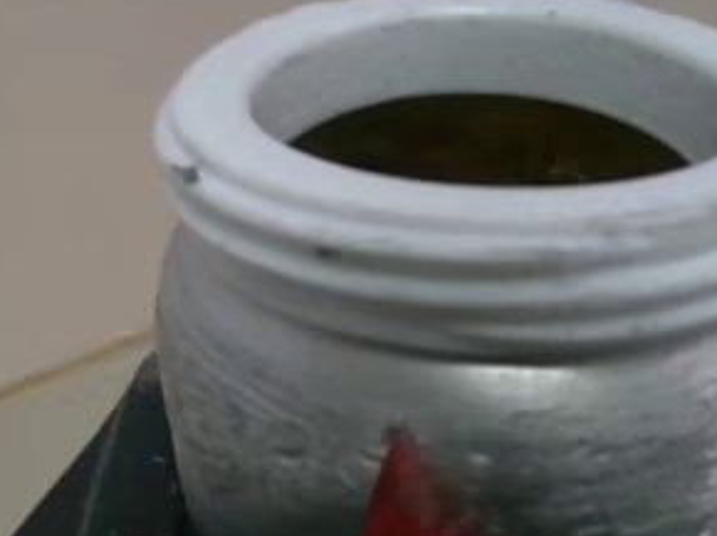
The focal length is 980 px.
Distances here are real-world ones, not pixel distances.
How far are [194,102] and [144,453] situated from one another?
2.6 cm

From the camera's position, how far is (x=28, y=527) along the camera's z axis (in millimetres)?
65

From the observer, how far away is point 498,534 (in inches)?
2.16

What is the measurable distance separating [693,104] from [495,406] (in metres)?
0.03

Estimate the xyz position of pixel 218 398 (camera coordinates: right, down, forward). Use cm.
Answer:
(-0.9, 0.8, 5.9)

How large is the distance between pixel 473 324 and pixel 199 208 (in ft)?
0.06

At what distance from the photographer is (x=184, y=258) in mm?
60

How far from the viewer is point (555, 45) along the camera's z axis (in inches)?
2.69

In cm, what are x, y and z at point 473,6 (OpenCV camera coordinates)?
(0.8, -1.8, 6.9)

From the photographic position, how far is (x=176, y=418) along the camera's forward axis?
0.206 feet

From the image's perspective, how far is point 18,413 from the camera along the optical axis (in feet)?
0.66

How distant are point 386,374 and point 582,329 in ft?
0.04

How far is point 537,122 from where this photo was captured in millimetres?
71

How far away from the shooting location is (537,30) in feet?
0.22

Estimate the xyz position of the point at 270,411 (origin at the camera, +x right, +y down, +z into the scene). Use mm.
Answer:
(-5, 9, 57)

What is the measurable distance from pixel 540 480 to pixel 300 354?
0.01 meters

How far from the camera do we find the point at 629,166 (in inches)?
2.74
